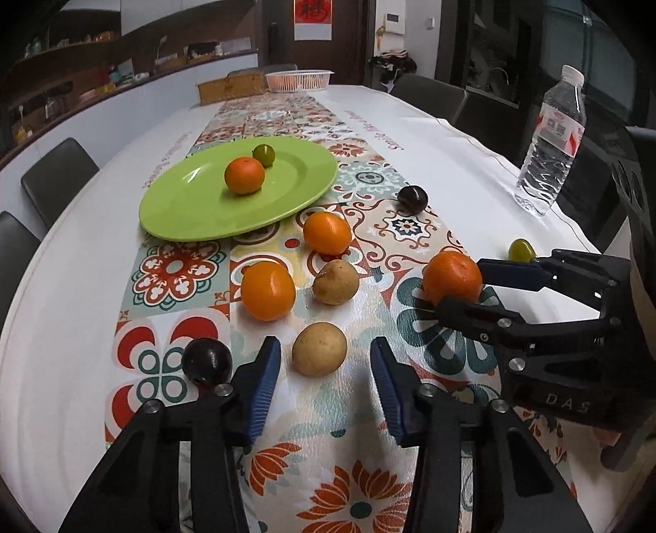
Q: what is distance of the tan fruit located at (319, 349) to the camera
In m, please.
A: roughly 0.116 meters
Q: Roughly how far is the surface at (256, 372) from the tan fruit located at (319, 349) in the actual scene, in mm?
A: roughly 35 millimeters
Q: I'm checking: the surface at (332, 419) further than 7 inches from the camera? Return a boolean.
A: false
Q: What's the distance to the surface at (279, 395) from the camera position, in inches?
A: roughly 4.8 inches
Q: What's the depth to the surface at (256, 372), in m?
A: roughly 0.090 meters
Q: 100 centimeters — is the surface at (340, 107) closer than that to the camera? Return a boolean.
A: true
